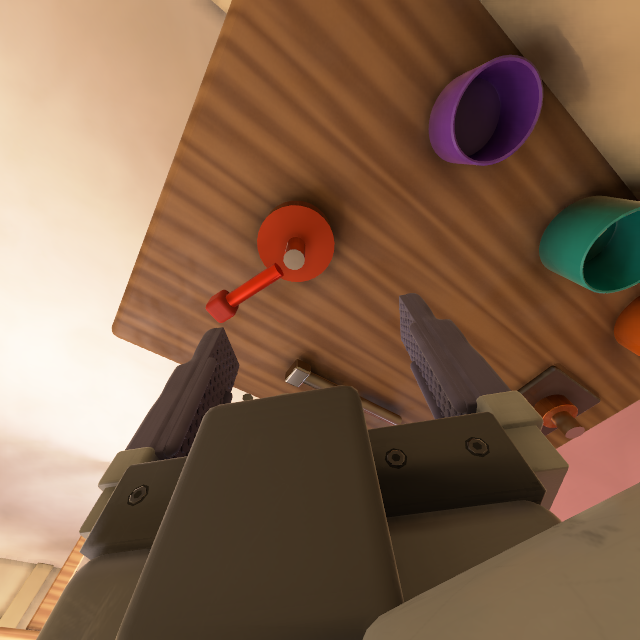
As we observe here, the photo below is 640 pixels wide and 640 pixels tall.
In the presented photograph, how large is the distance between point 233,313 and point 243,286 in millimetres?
24

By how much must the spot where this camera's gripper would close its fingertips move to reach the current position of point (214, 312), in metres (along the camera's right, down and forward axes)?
(-0.079, -0.013, 0.064)

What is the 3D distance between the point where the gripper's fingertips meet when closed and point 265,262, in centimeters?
11.7

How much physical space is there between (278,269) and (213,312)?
0.062 metres

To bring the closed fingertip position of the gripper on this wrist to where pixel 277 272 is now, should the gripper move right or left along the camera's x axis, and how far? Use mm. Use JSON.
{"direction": "left", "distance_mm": 28}

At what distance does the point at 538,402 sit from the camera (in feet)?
1.232

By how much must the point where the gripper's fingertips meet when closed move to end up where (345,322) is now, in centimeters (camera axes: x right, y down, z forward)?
(3.1, -0.4, 15.5)

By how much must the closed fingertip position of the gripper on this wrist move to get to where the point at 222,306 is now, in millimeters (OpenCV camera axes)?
(-72, -17, 62)

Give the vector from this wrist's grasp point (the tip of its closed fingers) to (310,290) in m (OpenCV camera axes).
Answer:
(-0.007, -0.037, 0.134)

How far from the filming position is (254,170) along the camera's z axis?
0.769ft

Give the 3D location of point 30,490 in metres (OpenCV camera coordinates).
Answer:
(-1.838, 1.083, 1.799)

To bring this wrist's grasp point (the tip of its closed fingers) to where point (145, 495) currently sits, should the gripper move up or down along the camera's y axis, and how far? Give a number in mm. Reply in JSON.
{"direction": "down", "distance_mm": 34}

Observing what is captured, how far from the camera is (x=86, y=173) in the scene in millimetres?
911

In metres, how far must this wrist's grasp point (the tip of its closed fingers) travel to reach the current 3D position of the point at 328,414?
0.109

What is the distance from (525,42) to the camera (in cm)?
19.2

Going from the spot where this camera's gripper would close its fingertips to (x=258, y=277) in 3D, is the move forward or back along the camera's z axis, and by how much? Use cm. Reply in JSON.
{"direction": "forward", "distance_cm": 5.7}

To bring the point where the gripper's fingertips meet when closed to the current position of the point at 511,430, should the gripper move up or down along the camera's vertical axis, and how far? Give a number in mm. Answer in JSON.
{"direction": "down", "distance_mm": 22}

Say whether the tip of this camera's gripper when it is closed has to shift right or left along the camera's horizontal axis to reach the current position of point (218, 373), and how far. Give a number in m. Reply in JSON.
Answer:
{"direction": "left", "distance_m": 0.046}

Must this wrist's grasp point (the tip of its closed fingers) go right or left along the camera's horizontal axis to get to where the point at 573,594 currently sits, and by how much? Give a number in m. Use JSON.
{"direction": "right", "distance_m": 0.016}
